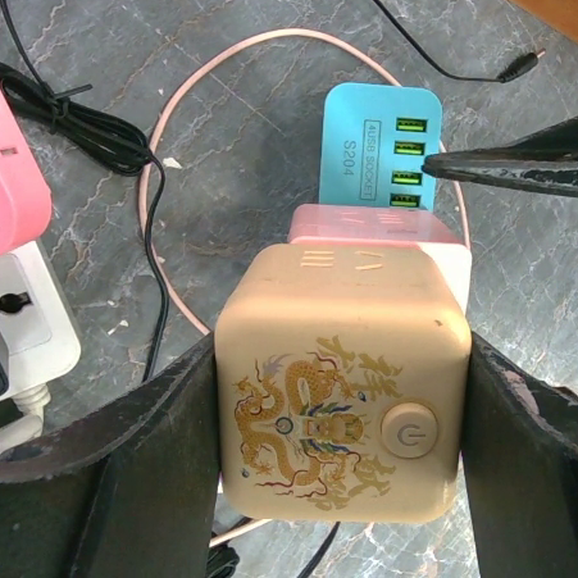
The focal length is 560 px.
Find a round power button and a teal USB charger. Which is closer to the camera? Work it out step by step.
Round power button: pixel (410, 427), depth ≈ 12.1 cm
Teal USB charger: pixel (383, 119), depth ≈ 22.3 cm
Depths: 12.1 < 22.3
Answer: round power button
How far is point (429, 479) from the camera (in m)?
0.127
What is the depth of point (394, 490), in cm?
12.8
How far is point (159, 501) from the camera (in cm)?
8.3
